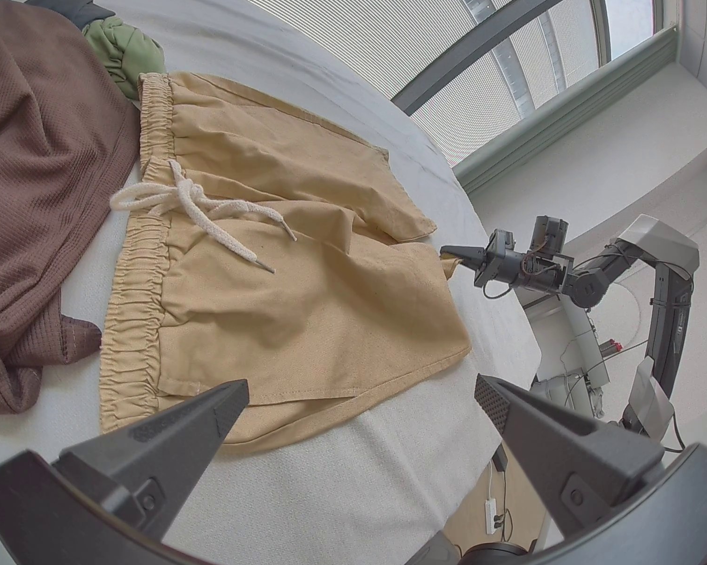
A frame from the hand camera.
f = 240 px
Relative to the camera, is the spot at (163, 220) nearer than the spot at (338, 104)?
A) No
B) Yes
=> B
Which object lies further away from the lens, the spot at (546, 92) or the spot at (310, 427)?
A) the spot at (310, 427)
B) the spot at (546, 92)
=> B
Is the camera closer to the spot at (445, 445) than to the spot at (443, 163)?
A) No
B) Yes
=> B
